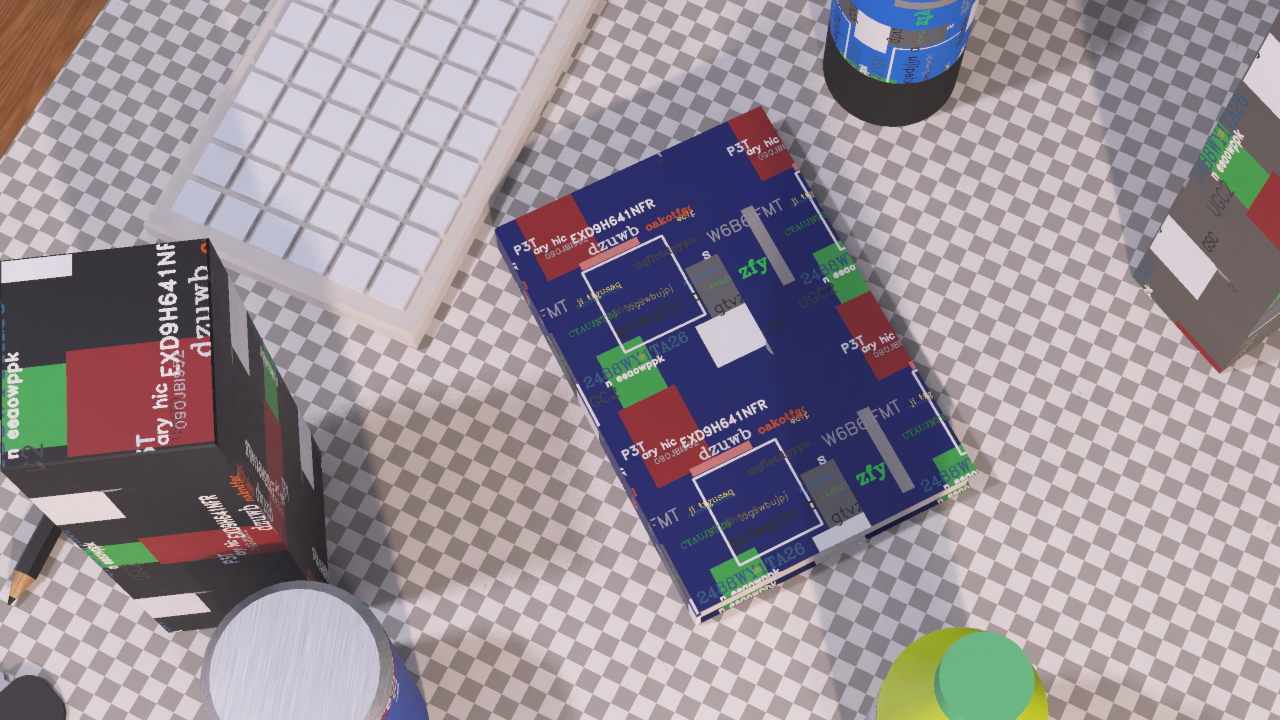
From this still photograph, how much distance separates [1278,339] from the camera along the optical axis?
33.63 inches

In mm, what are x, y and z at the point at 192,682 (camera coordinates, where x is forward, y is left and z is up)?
(809, 179, -129)

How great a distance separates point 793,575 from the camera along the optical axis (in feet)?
2.690

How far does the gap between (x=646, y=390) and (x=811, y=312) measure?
7.6 centimetres

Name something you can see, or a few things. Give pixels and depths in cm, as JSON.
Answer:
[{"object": "box", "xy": [157, 427], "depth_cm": 61.3}]

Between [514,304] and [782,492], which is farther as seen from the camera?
[514,304]

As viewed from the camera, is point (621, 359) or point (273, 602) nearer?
point (273, 602)

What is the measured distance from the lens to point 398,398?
0.850 meters

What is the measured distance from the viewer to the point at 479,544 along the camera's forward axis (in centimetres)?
82.7

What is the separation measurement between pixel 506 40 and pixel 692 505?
0.230 m

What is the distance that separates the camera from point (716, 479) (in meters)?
0.814

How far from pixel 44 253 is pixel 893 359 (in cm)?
36.8

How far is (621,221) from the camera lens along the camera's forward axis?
2.801ft

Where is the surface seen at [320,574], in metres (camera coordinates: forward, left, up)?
(0.800, 0.126, -0.085)

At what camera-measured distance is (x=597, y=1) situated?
91.0 cm

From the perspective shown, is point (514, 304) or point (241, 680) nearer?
point (241, 680)

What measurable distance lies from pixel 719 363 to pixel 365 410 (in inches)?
5.91

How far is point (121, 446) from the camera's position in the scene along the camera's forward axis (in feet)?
2.005
